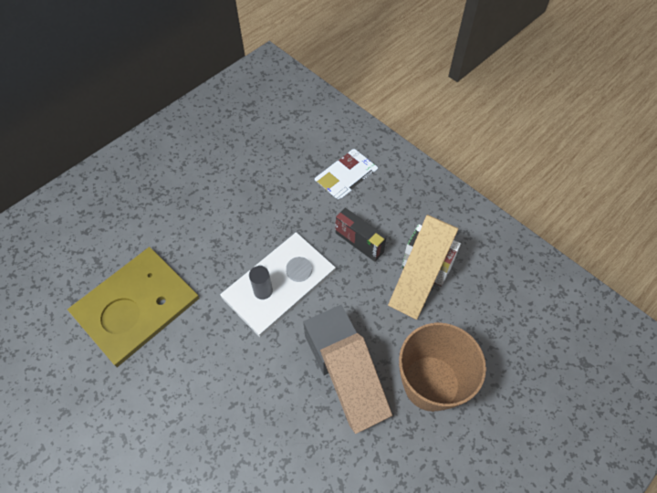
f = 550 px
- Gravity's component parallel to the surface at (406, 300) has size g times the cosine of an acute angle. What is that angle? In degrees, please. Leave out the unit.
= 41
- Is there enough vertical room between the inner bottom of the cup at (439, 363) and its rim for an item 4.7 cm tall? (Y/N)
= Y
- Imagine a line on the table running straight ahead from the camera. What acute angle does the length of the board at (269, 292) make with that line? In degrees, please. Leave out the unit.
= 46
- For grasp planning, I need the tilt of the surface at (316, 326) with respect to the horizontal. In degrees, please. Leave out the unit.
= 0
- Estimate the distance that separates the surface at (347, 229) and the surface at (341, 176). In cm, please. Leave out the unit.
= 11.9
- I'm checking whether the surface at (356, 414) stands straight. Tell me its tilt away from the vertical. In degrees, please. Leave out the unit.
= 53
